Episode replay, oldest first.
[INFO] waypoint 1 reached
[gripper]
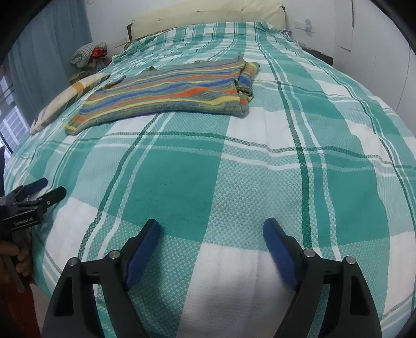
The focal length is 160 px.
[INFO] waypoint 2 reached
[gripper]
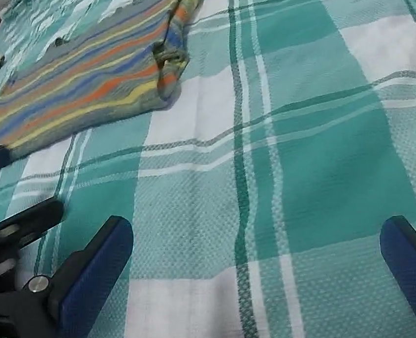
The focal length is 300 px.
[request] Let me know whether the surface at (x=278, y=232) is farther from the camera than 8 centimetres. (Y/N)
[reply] Y
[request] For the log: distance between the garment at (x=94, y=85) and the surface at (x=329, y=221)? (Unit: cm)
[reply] I get 28.3 centimetres.
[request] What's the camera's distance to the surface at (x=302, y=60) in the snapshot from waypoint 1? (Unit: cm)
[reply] Depth: 39.9 centimetres.
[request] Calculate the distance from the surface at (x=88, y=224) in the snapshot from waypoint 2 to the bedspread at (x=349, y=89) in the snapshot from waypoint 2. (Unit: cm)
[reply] ~21.4 centimetres
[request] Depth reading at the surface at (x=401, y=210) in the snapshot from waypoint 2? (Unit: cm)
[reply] Its depth is about 13.4 centimetres.
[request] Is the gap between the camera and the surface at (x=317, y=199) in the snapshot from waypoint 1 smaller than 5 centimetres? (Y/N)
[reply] N
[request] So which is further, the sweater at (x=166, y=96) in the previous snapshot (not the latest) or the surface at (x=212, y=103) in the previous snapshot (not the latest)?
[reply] The sweater at (x=166, y=96) in the previous snapshot (not the latest) is deeper.
